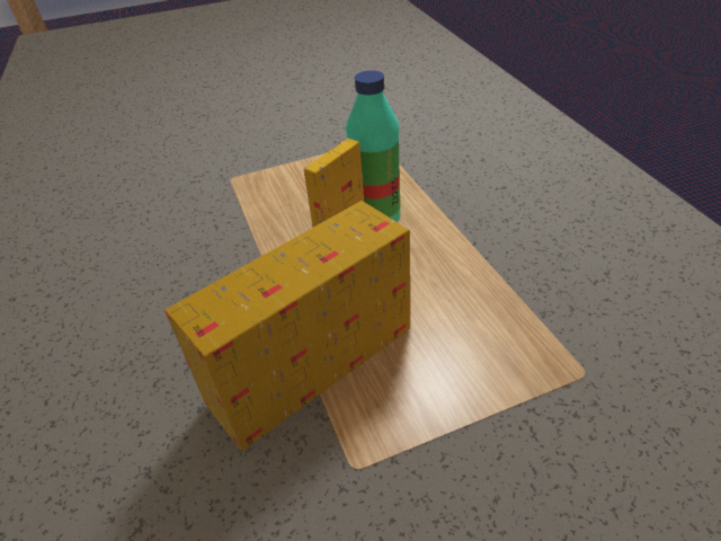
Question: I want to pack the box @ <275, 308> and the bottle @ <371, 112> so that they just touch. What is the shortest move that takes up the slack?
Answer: 0.112 meters

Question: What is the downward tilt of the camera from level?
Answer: 42°

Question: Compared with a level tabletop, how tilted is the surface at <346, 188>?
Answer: 90°

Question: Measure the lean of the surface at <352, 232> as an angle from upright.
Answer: 90°

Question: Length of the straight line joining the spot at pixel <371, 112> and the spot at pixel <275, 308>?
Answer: 0.262 meters

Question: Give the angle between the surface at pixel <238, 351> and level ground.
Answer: 90°

